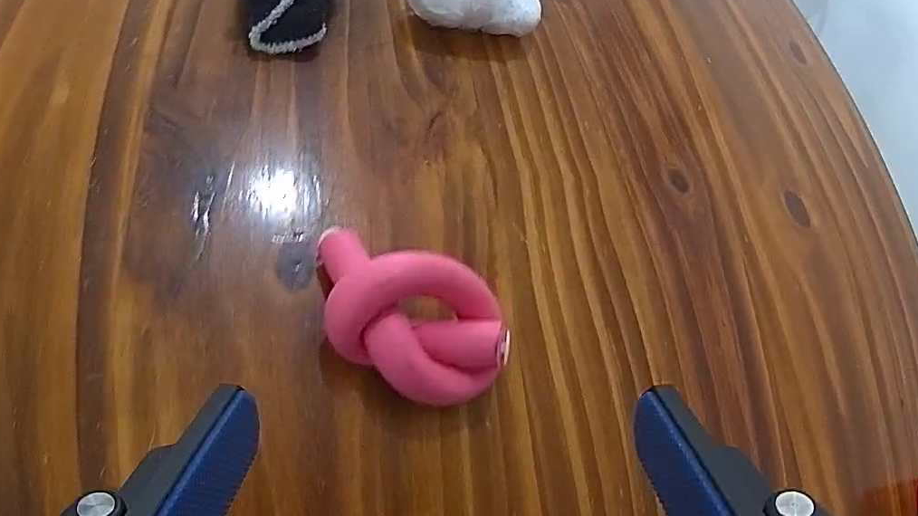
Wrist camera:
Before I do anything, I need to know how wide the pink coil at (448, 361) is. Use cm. 6.0
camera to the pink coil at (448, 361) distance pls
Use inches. 7.0
